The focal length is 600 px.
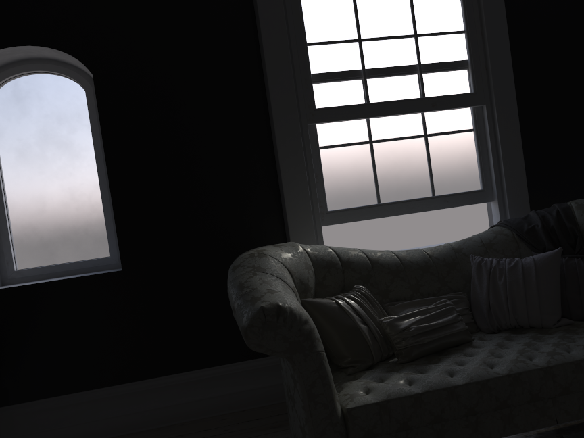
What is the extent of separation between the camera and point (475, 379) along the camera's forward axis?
275 centimetres

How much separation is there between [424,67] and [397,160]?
27.5 inches

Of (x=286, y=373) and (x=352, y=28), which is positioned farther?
(x=352, y=28)

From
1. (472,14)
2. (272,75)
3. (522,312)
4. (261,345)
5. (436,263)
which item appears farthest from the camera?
(472,14)

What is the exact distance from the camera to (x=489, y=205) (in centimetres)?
485

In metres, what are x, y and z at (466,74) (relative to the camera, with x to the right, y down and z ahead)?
(1.29, -1.07, 4.43)

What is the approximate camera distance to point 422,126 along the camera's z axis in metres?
4.41

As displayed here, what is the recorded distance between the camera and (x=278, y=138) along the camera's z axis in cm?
410

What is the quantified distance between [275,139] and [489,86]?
1.67 meters

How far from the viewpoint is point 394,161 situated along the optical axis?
4365 mm

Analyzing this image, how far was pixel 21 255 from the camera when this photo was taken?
13.9 ft

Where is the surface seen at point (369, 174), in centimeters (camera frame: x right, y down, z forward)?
(56, -32, 433)

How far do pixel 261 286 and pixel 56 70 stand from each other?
250 cm

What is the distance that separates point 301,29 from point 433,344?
2327 millimetres

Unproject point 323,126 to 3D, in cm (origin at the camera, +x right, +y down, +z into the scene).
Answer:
(22, -66, 427)

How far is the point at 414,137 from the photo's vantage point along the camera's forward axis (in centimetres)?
439

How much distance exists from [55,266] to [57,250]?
12cm

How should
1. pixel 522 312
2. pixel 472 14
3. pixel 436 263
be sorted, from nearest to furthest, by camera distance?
pixel 522 312, pixel 436 263, pixel 472 14

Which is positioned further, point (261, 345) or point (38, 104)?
point (38, 104)

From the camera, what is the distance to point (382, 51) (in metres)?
4.30

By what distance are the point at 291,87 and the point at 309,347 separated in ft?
6.99

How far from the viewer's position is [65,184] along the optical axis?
14.1 ft
